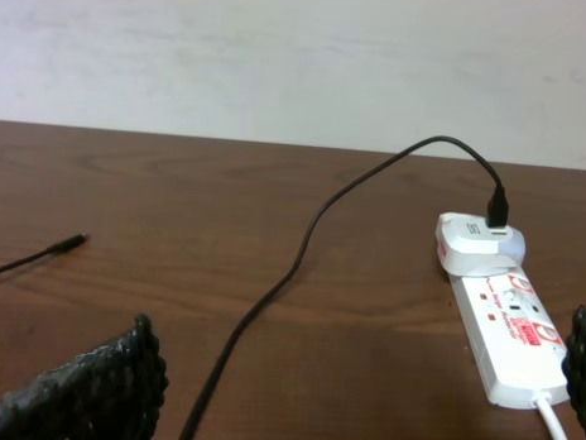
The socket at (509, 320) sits 24.2 cm from the gripper's fingertips.
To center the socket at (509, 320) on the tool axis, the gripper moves 11.3 cm to the right and 12.9 cm down.
